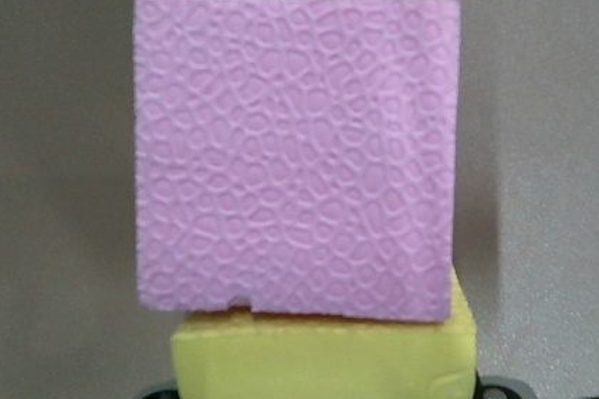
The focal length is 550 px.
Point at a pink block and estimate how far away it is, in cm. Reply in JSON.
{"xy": [295, 117], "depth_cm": 10.1}
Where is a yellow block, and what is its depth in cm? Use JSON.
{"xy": [295, 398], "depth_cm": 10.7}
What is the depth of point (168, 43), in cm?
9.9
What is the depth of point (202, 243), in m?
0.103
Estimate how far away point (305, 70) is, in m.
0.101
